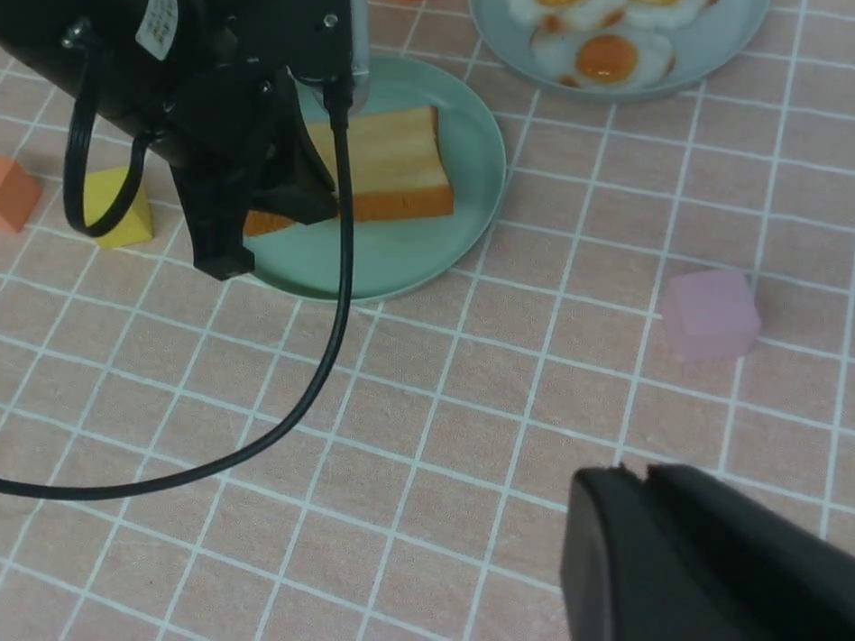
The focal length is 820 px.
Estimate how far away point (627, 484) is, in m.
0.10
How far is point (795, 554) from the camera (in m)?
0.09
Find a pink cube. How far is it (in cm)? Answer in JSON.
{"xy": [707, 301], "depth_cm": 41.0}
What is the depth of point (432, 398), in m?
0.45
